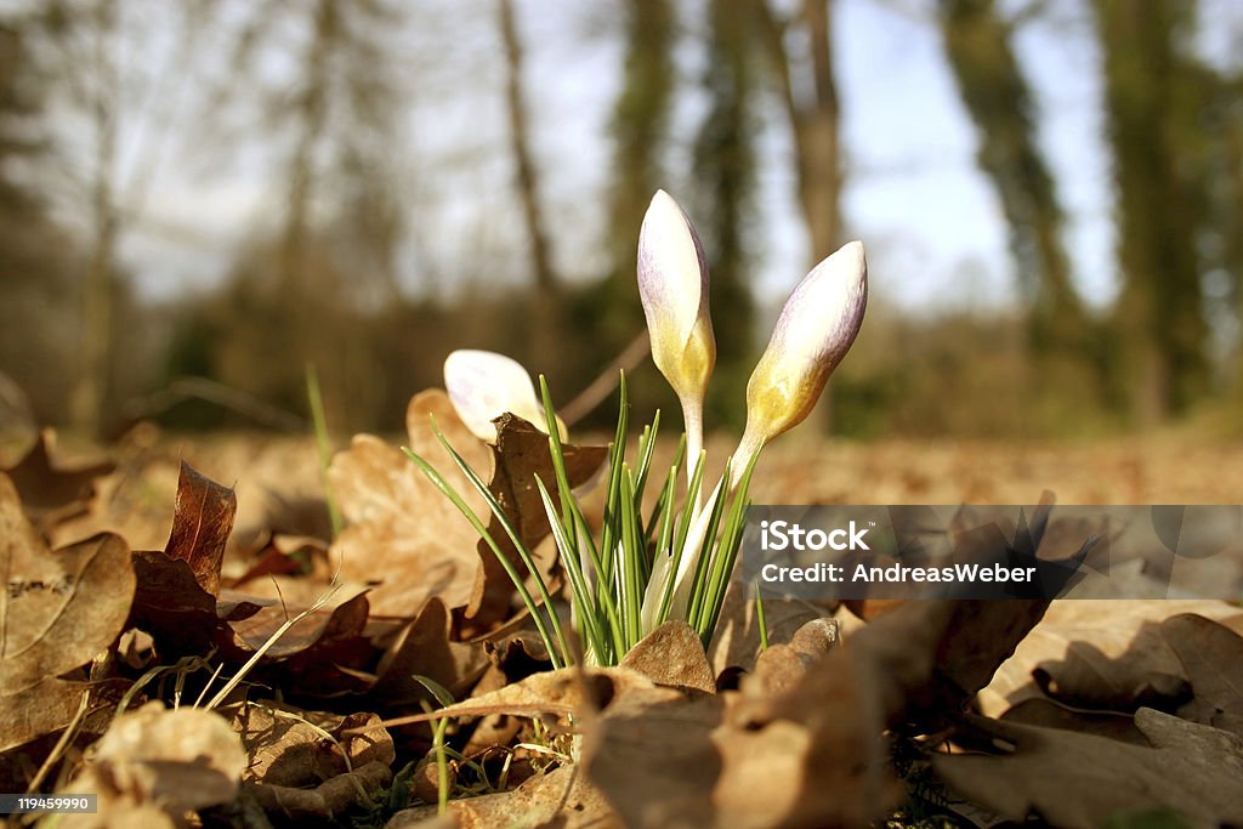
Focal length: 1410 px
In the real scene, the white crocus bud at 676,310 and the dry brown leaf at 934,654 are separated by 65 mm, point to point.
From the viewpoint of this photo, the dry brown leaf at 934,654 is 200 mm away.
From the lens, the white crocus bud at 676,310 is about 221 mm away.
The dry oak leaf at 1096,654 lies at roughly 251 mm from the camera.
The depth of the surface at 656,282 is 221 mm.
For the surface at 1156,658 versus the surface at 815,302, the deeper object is the surface at 1156,658.
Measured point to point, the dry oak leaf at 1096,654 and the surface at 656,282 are 105 mm apart.
